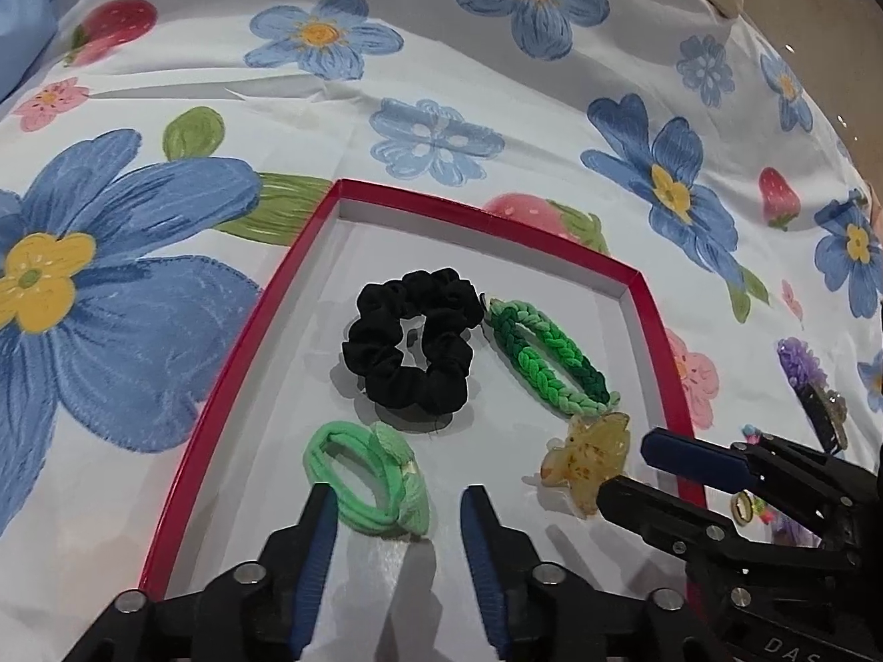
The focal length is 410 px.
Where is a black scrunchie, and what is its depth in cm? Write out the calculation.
Location: (398, 379)
Edge pixels: (348, 330), (473, 355)
Size in pixels = √((473 − 348)² + (355 − 330)²) = 127 px
Actual size ≈ 5.6 cm
Depth = focal length × actual size / size in pixels = 410 × 5.6 / 127 = 18.1 cm
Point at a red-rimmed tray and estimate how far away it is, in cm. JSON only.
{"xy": [244, 366], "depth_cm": 15.3}
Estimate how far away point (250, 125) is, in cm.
24.7
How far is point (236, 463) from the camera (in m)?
0.14
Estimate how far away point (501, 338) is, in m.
0.20
